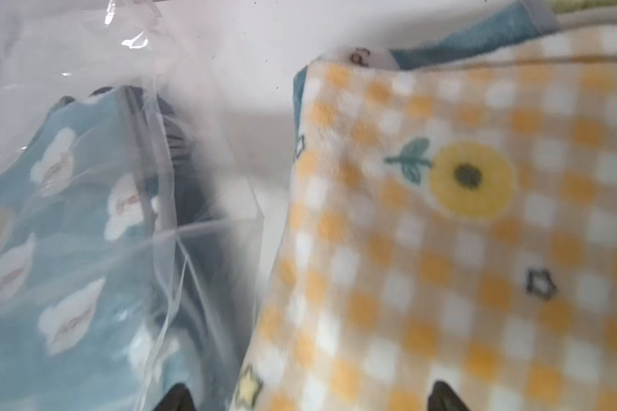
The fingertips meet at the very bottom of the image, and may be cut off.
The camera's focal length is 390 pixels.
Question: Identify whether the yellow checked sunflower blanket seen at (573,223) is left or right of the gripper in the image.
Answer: right

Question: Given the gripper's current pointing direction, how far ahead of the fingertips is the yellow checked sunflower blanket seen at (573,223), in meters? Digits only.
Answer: 0.072

